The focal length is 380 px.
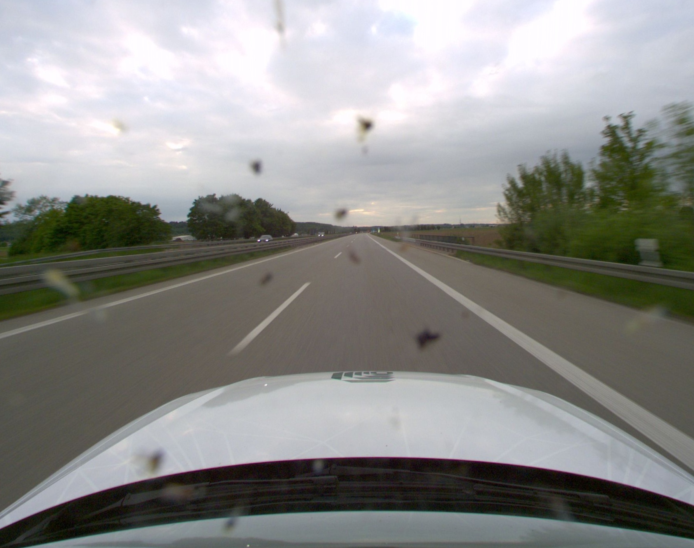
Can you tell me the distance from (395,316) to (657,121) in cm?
1029

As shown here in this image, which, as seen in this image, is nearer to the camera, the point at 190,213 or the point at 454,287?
the point at 454,287

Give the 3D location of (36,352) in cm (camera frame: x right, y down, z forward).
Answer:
(-411, 100, 528)

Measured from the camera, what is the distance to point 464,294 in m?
9.19

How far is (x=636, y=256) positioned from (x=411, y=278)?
7.90 meters

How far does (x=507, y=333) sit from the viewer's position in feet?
18.2

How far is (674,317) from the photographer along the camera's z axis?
643 cm

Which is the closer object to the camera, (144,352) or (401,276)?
(144,352)

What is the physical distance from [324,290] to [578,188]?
1990 cm

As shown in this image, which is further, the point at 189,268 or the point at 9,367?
the point at 189,268

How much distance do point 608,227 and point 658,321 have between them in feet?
31.6

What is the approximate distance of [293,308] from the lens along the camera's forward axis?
25.7 feet

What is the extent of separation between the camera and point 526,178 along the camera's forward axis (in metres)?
24.8

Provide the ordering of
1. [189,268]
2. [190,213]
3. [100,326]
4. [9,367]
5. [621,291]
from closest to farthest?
1. [9,367]
2. [100,326]
3. [621,291]
4. [189,268]
5. [190,213]

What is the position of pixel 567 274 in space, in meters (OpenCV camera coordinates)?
(6.17, 0.00, 10.43)

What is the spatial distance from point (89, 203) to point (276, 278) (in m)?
60.4

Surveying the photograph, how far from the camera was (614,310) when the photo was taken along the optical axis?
7133mm

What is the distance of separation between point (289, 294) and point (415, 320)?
4.09m

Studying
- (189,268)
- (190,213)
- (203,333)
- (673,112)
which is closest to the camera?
(203,333)

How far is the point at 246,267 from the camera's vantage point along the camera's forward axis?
685 inches

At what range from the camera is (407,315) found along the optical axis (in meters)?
6.98

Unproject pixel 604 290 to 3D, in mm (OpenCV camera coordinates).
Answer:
(5850, 353, 8490)

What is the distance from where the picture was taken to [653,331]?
18.6 ft
